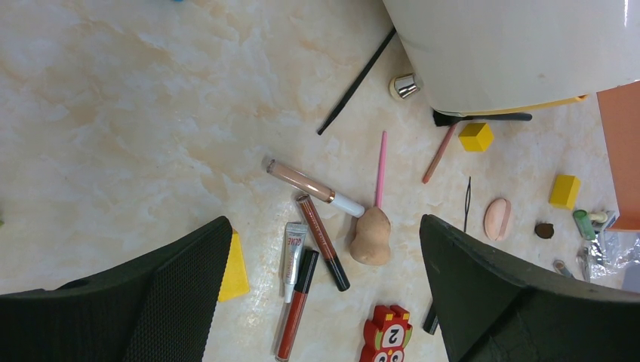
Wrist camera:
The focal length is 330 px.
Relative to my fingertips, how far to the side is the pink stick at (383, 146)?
59 mm to the right
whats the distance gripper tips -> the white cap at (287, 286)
162 mm
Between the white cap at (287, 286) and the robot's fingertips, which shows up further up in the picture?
the robot's fingertips
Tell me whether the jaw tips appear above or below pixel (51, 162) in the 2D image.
below
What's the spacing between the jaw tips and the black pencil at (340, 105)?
182 mm
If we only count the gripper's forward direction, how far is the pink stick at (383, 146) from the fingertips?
163 mm
